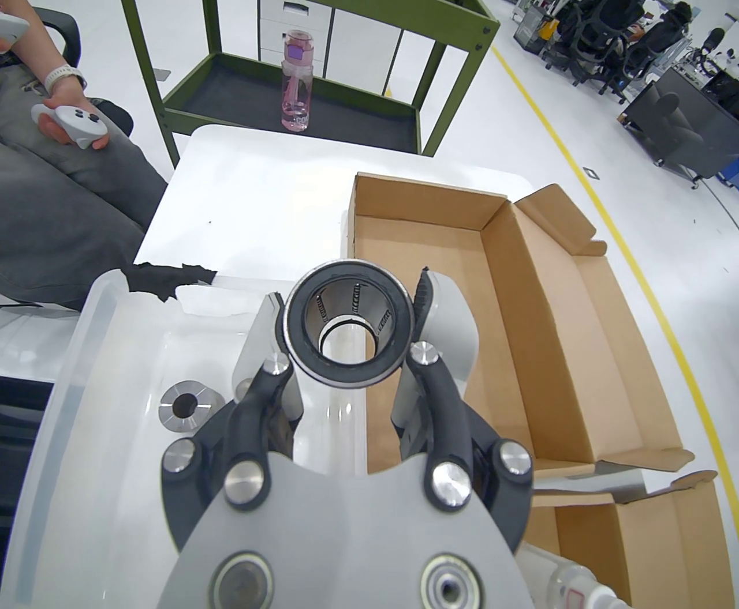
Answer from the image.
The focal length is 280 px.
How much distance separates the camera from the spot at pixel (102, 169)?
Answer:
17.2 inches
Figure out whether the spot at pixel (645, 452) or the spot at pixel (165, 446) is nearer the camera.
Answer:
The spot at pixel (165, 446)
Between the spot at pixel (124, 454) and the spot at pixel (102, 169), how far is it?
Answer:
18.5 inches
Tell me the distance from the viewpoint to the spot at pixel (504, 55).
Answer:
106.5 inches
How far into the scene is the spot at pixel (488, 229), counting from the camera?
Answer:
15.7 inches
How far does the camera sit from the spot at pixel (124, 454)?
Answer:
8.7 inches
